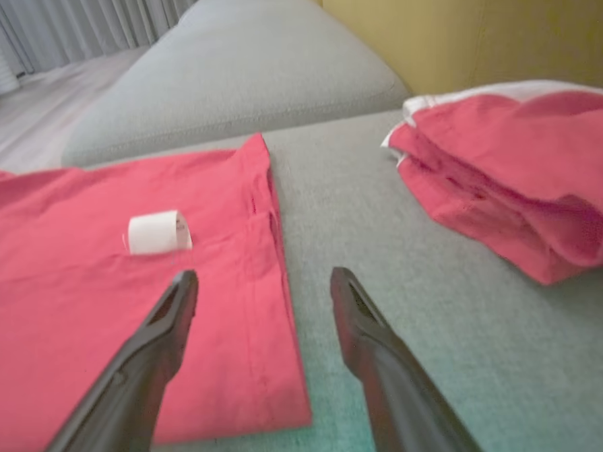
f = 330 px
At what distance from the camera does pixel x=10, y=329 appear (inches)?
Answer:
Pixel x=10, y=329 sits about 5.5 in away.
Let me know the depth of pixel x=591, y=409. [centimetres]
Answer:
It's about 11.4 cm away.
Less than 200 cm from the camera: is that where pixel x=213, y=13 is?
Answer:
Yes
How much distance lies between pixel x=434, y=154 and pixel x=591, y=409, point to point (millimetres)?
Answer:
Around 141 mm, point to point.
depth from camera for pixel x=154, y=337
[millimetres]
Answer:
75 mm from the camera.
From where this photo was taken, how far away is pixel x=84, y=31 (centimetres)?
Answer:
The depth is 293.1 cm.
